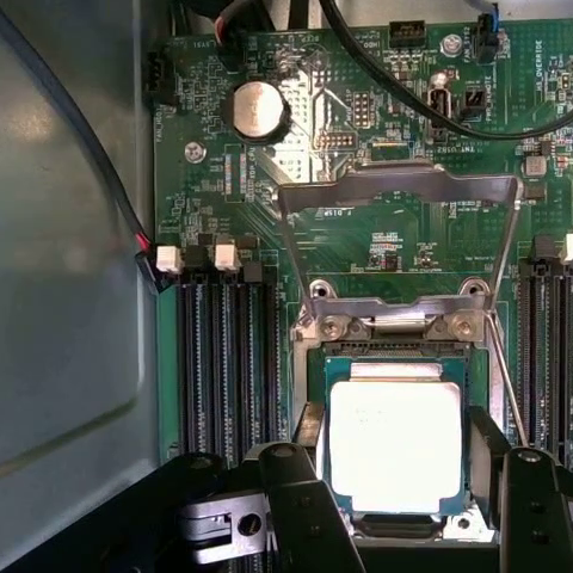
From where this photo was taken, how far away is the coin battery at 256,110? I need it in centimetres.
16.9

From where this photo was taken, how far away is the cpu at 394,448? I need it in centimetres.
14.1

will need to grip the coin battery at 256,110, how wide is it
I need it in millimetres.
21

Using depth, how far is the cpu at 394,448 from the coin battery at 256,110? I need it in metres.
0.126

